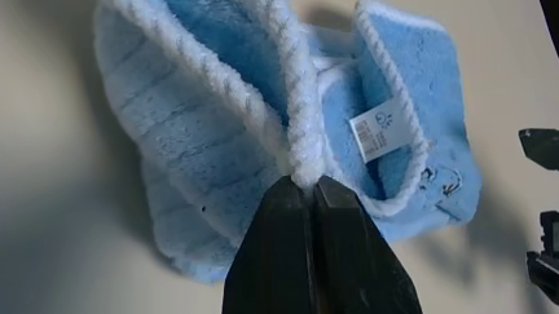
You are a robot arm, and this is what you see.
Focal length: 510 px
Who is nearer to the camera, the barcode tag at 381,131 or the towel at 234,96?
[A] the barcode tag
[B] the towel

[B] the towel

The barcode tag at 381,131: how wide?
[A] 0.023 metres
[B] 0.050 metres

[A] 0.023 metres

